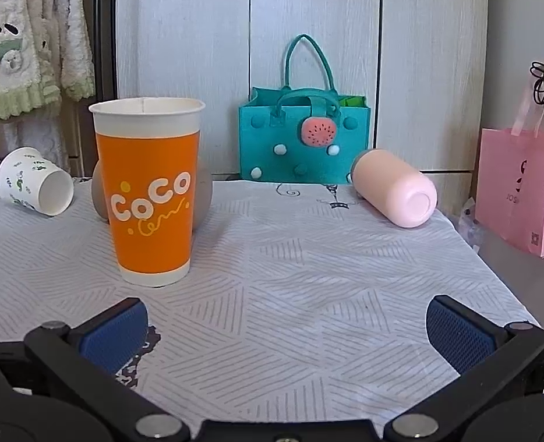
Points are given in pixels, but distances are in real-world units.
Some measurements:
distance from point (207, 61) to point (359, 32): 16.2 inches
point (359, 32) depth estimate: 41.9 inches
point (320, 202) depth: 19.9 inches
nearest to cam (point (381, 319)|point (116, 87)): point (381, 319)
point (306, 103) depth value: 39.3 inches
